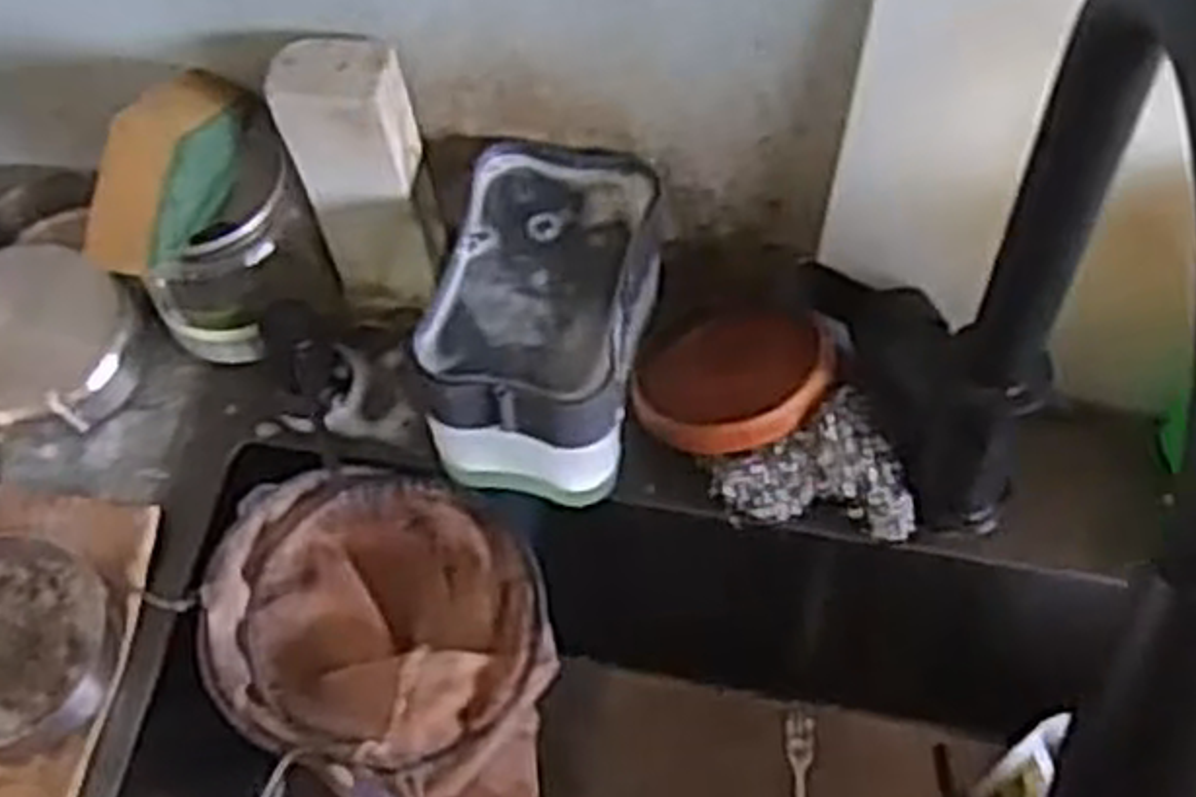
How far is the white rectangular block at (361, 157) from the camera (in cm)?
68.4
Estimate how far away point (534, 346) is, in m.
0.621
